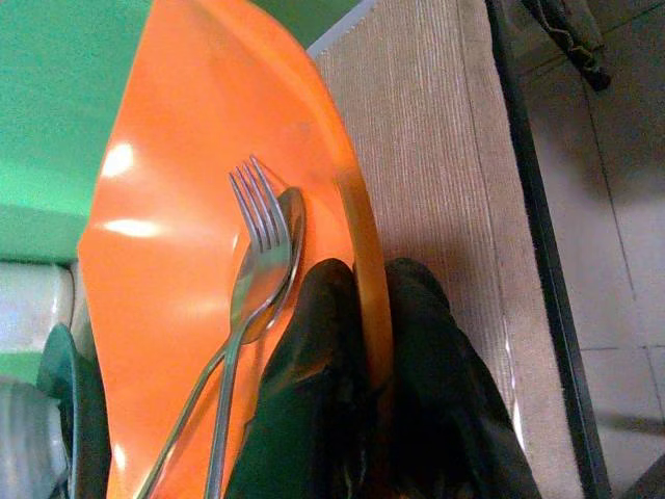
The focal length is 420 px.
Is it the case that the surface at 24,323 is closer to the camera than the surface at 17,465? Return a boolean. False
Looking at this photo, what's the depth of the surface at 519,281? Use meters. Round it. The surface at 519,281 sits about 0.13 meters away.
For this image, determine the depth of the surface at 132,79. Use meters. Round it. Maybe 0.17 meters.
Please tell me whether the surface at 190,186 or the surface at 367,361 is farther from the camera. The surface at 190,186 is deeper.
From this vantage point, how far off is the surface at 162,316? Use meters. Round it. Estimated at 0.20 meters.
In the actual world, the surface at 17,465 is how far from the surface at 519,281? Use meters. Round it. It's about 0.41 meters.
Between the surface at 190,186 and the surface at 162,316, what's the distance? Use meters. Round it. Around 0.06 meters.
